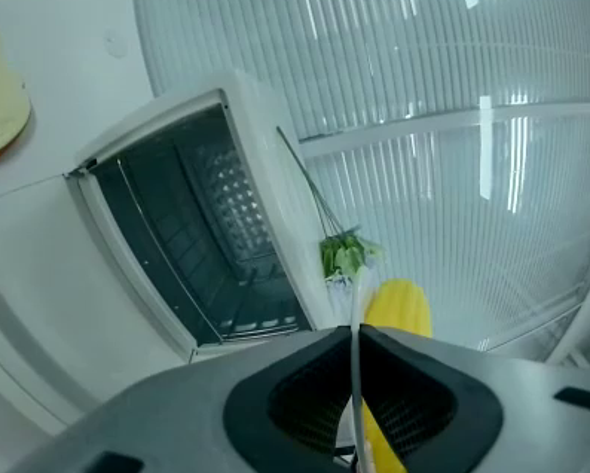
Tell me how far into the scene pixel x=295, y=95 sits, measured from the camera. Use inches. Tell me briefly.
16.2 inches.
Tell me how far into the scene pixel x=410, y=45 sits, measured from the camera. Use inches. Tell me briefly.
12.7 inches.
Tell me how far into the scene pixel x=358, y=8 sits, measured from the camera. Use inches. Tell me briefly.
11.9 inches.
